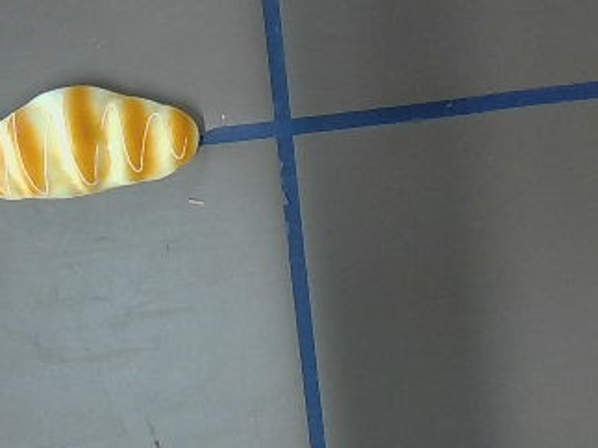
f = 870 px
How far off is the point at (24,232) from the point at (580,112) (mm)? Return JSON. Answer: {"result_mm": 343}
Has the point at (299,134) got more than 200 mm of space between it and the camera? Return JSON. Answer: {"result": true}
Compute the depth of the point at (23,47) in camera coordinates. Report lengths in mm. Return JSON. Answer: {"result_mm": 506}
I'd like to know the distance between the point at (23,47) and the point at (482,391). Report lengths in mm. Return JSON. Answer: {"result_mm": 352}
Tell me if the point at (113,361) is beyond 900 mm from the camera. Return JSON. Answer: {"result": false}
